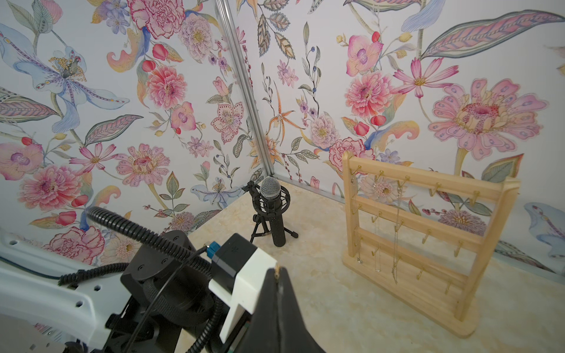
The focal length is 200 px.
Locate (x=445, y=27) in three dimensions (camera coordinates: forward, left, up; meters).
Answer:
(0.357, -0.308, 0.239)

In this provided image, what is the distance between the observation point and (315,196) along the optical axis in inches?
29.81

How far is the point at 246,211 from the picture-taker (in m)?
0.791

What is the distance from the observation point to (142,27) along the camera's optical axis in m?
0.591

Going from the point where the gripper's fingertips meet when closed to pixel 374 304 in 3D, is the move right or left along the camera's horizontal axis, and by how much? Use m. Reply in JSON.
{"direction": "right", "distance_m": 0.207}

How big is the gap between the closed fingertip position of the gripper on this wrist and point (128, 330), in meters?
0.192

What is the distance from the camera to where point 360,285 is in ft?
1.488

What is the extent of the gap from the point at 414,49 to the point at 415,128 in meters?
0.158

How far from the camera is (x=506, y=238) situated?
43.2 cm

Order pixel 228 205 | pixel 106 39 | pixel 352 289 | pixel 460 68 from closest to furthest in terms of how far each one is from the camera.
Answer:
pixel 460 68 < pixel 352 289 < pixel 106 39 < pixel 228 205

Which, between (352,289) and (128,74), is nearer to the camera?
(352,289)

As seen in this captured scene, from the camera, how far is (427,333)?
0.359 meters

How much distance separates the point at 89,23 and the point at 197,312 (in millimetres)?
717

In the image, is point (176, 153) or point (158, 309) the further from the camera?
point (176, 153)

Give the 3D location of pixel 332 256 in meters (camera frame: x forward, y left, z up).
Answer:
(0.532, -0.151, -0.220)

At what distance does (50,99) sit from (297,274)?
0.758m

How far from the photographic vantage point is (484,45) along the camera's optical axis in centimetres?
33.2

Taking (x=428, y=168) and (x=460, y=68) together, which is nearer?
(x=460, y=68)

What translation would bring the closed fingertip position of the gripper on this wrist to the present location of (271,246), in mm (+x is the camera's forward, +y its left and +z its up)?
(518, 16, -172)

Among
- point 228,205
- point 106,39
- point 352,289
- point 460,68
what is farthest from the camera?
point 228,205

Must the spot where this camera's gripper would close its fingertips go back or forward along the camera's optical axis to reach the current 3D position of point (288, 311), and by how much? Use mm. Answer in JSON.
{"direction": "back", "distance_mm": 28}

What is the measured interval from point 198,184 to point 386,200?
683 mm

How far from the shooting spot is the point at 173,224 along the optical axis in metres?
0.764

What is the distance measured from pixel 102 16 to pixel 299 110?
606mm

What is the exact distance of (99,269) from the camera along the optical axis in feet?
0.730

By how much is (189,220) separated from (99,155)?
0.359 meters

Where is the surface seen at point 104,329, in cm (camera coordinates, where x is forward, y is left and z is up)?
(19.3, 16.7, -14.6)
